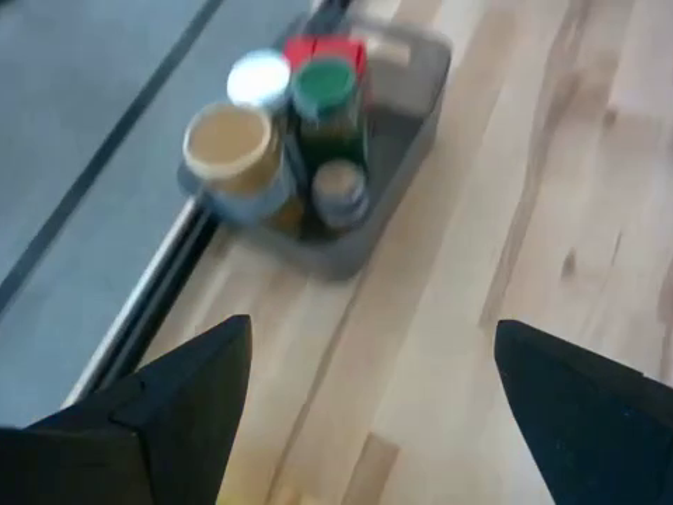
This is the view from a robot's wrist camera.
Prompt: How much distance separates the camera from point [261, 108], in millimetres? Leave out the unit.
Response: 298

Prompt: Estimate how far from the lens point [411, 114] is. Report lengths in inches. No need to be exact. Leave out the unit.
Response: 16

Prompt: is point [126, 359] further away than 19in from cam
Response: Nope.

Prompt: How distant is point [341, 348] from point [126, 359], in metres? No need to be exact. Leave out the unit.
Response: 0.17

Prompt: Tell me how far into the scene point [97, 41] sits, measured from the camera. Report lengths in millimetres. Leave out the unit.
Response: 1919

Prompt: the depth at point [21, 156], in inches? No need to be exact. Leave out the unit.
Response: 67

